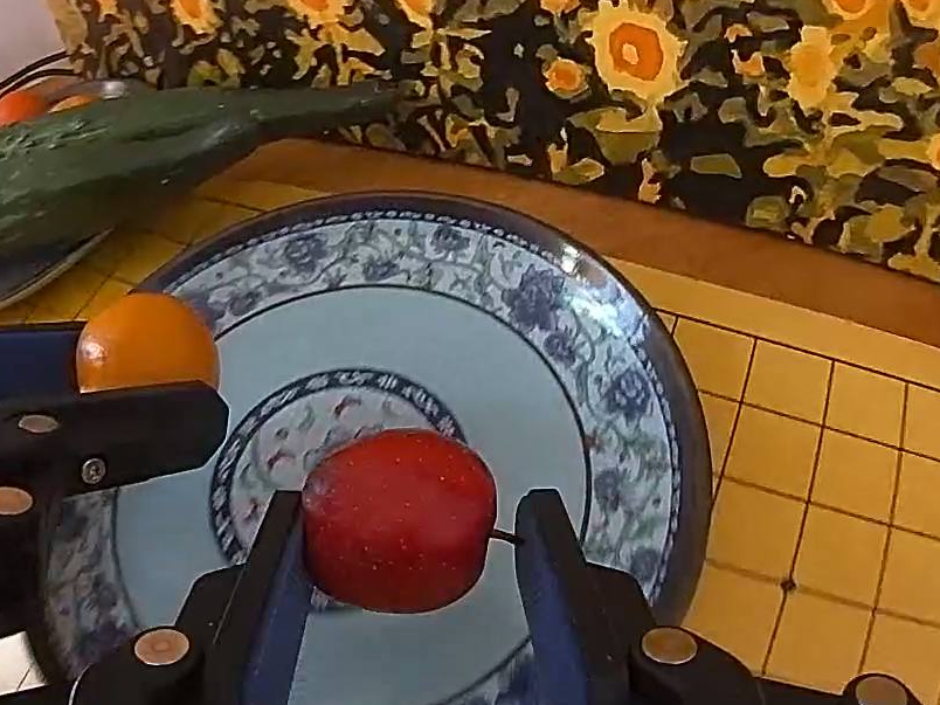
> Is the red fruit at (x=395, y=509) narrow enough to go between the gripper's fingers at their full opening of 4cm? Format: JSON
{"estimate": true}
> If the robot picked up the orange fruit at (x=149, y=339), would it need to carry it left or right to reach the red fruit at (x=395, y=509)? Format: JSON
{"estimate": "right"}
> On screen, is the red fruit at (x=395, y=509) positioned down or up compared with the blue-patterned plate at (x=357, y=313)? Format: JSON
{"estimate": "down"}
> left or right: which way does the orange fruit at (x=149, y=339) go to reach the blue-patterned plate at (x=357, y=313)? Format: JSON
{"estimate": "right"}
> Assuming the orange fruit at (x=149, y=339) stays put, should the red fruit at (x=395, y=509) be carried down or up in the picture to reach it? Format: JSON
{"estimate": "up"}
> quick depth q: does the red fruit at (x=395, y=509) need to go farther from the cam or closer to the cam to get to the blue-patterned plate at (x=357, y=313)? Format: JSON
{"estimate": "farther"}
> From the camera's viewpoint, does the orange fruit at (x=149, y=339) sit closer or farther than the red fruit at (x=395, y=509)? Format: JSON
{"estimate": "farther"}
